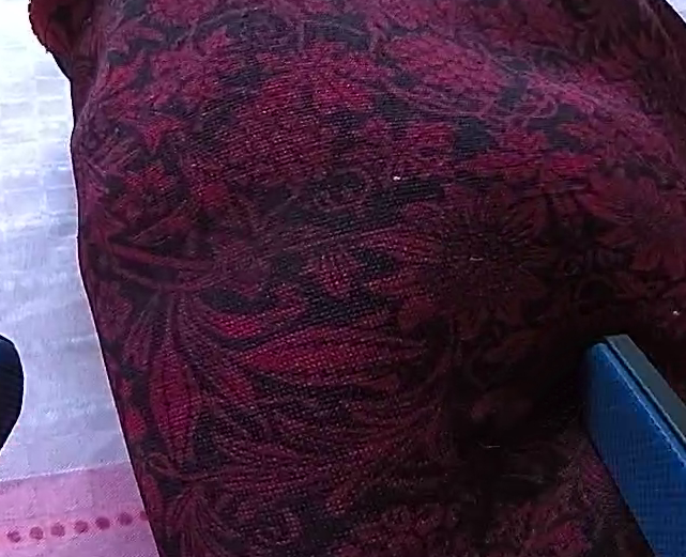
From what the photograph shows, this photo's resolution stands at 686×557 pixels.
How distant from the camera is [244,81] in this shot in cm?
11.9

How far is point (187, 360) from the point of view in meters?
0.11

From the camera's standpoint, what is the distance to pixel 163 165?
0.385ft

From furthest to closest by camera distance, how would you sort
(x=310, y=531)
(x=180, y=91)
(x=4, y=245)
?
(x=4, y=245)
(x=180, y=91)
(x=310, y=531)

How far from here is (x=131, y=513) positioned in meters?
0.16

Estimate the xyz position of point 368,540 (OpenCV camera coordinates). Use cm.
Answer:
(0.4, 4.0, 9.5)

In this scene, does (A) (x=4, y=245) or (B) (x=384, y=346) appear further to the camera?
(A) (x=4, y=245)

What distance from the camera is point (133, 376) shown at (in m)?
0.11

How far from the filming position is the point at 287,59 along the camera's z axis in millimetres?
121

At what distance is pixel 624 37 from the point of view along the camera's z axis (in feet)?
0.55

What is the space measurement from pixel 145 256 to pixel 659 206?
0.10 m

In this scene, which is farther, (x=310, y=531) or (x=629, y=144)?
(x=629, y=144)

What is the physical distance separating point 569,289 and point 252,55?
7.5 centimetres

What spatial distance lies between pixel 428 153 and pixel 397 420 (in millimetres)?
46

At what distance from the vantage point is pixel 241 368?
4.09 inches

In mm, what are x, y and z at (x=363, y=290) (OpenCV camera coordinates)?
(3, 2, 104)

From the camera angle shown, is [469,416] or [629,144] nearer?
[469,416]

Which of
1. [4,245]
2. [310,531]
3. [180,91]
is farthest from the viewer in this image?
[4,245]

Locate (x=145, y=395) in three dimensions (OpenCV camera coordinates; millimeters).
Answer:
(-34, 21, 111)

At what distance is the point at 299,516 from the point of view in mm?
98

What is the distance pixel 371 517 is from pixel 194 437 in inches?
1.22
